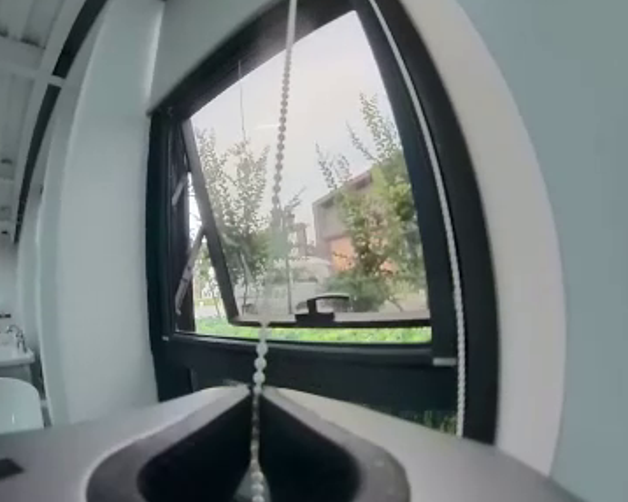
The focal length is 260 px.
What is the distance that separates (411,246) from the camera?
1.826ft

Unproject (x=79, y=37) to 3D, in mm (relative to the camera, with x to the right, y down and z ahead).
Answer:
(-1336, -1340, 952)

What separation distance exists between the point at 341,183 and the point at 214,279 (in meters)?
0.516

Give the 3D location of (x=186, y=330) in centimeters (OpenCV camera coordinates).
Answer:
(-37.1, 23.9, 70.0)

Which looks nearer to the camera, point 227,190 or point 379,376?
point 379,376

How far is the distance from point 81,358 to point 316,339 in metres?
0.571

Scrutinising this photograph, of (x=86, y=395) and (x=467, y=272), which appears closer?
(x=467, y=272)

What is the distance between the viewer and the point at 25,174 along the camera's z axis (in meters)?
1.861

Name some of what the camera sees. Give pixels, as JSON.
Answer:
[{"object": "blind", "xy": [232, 6]}, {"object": "bead chain", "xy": [276, 160]}, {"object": "window", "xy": [311, 248]}]

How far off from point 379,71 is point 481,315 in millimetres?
393

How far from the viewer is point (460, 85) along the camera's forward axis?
30.2 cm

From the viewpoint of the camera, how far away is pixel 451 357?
32.4 centimetres

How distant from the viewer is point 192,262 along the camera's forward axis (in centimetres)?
77.9

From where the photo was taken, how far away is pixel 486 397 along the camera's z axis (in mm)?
267

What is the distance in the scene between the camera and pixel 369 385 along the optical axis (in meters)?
0.387

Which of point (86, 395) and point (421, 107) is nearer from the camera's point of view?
point (421, 107)

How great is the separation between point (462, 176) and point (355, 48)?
455 millimetres

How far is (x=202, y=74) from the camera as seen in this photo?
638 millimetres
